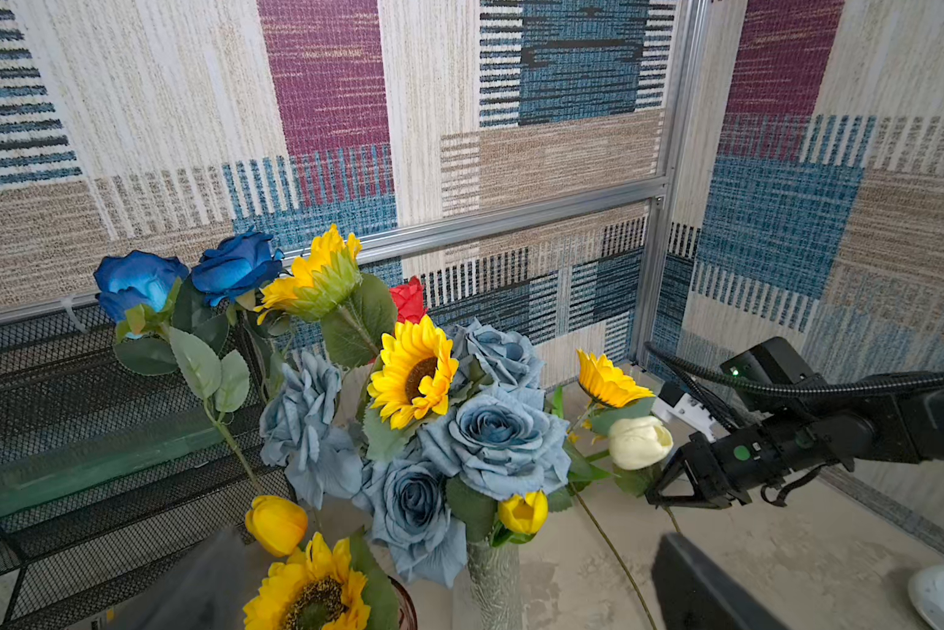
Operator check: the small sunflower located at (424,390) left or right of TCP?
left
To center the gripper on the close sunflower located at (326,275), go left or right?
left
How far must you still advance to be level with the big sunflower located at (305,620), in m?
0.098
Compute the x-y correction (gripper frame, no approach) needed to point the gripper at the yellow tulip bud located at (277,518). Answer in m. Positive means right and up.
(-0.132, -0.165)
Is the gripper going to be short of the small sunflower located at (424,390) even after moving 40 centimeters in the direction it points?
no
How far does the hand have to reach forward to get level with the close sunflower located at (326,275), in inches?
8.0
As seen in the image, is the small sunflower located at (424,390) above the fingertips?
yes
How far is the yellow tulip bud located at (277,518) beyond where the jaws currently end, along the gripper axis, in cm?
14.2
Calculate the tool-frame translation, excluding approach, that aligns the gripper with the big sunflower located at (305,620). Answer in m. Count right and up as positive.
(-0.103, -0.204)
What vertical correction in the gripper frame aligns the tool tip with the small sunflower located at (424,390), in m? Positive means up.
-0.067
